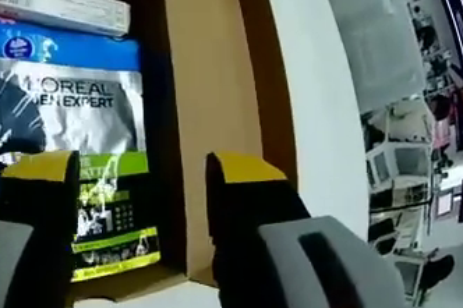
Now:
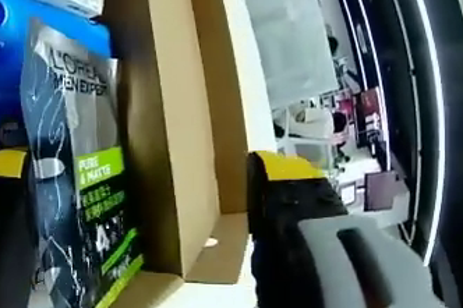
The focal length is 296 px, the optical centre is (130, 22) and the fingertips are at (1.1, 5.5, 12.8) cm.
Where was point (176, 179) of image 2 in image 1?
[186, 180]
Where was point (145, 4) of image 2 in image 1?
[165, 20]
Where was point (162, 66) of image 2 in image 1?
[181, 74]
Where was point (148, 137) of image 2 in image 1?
[168, 140]
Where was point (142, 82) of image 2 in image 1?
[169, 90]
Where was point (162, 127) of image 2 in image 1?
[176, 131]
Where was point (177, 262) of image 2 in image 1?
[184, 261]
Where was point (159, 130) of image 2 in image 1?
[176, 134]
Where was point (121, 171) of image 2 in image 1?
[141, 172]
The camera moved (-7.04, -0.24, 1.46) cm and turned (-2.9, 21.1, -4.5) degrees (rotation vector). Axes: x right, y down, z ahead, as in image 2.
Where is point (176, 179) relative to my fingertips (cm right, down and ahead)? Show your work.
Match in image 1: (186, 180)
Lens distortion: significant, but it mostly cancels in the depth
Without the rotation = (186, 180) rotated by (2.9, -21.1, 4.5) degrees = (64, 162)
Disparity in x = 64 - 176 = -112 px
Pixels from centre = 64 - 130 = -66 px
Depth = (focal length × move right - pixels from centre × move ahead) / disparity = (296 × (-7.04) - (-66) × 1.46) / (-112) = (-2083.84 - (-96.36)) / (-112) = -1987.48 / (-112) = 17.7 cm
Right of the camera ≈ 3.1 cm
Down from the camera ≈ 10.5 cm
Offset = (right, down, depth) - fingertips = (3.1, 10.5, 17.7) - (1.1, 5.5, 12.8) = (2.0, 5.0, 4.9) cm
If I closed now, would that point be between the fingertips? no
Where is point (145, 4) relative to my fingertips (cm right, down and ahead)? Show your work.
Match in image 1: (165, 20)
Lens distortion: small
Without the rotation = (165, 20) rotated by (2.9, -21.1, 4.5) degrees = (55, 3)
Disparity in x = 55 - 145 = -90 px
Pixels from centre = 55 - 130 = -75 px
Depth = (focal length × move right - pixels from centre × move ahead) / disparity = (296 × (-7.04) - (-75) × 1.46) / (-90) = (-2083.84 - (-109.5)) / (-90) = -1974.34 / (-90) = 21.9 cm
Right of the camera = (x - centre x) × depth / focal length = (145 - 130) × 21.9 / 296 = 1.1 cm
Down from the camera = (y - centre y) × depth / focal length = (4 - 22) × 21.9 / 296 = -1.3 cm
Offset = (right, down, depth) - fingertips = (1.1, -1.3, 21.9) - (1.1, 5.5, 12.8) = (0.0, -6.8, 9.1) cm
If I closed now, would that point be between the fingertips? no
